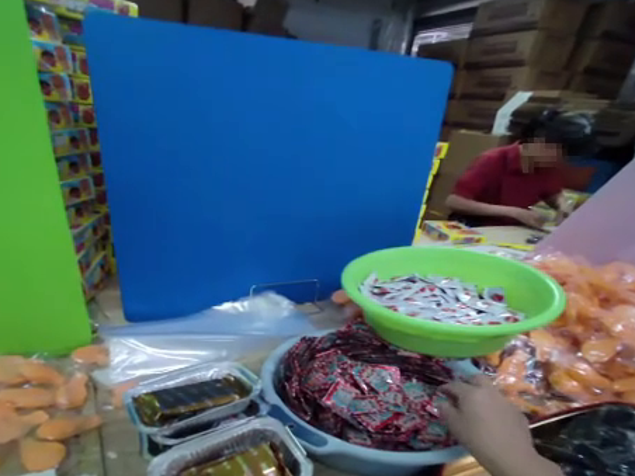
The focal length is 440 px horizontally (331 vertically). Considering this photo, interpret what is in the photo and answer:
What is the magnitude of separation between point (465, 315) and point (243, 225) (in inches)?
16.61

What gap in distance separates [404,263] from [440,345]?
0.763 ft

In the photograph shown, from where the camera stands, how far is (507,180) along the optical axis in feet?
6.669

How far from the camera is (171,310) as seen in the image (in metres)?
0.785

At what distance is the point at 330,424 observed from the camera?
47.2 centimetres

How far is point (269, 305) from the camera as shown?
864 millimetres

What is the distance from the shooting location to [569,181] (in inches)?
92.79

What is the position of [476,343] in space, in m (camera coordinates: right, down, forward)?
(0.215, 0.193, 0.593)

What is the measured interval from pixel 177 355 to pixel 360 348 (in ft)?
0.923

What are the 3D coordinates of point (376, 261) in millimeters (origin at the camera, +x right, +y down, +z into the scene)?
(102, 58, 777)

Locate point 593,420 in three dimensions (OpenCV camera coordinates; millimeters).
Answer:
(349, 308, 543)

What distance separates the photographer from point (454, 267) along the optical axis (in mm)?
788

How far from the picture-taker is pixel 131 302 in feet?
2.474

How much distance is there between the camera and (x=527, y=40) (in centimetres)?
330.7

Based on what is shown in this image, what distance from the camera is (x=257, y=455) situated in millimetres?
368
